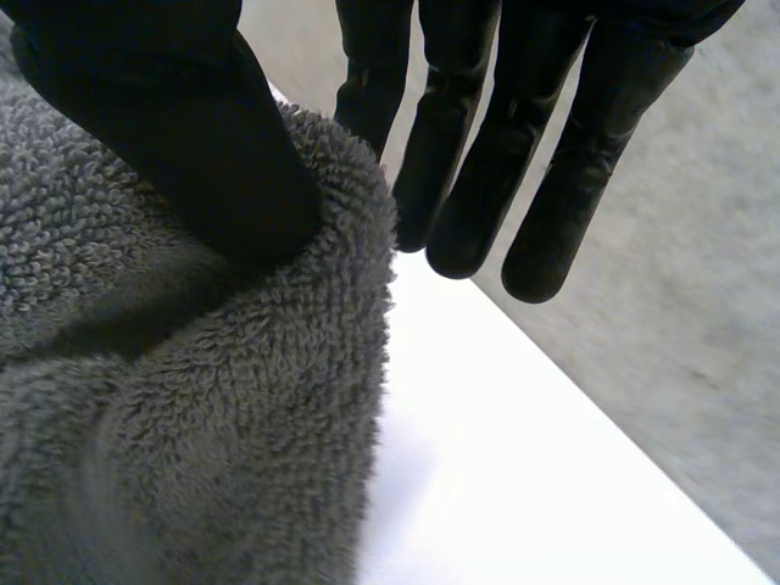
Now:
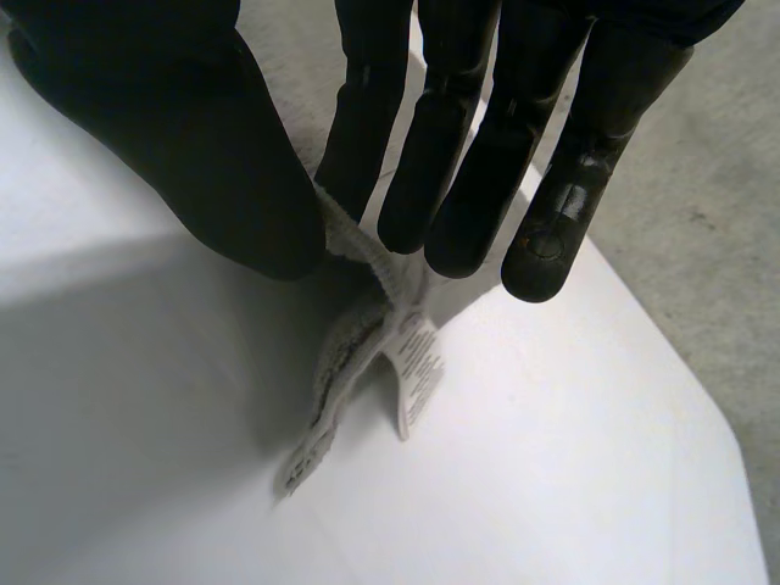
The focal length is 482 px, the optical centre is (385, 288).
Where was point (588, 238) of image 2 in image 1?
[591, 400]
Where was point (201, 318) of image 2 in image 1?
out of view
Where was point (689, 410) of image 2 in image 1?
out of view
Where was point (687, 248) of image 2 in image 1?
[695, 408]
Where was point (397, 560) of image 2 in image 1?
out of view
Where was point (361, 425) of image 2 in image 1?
out of view
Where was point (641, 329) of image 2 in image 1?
[659, 506]
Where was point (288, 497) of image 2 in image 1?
out of view
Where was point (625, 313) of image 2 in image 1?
[637, 492]
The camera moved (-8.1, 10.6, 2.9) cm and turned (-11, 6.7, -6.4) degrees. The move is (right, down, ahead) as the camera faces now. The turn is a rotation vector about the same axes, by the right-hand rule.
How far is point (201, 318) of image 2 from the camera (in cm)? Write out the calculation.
Same point in image 1: out of view, so can't triangulate
Depth ≈ 15.4 cm
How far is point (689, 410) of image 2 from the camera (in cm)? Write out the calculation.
Same point in image 1: out of view, so can't triangulate
Depth ≈ 48.2 cm
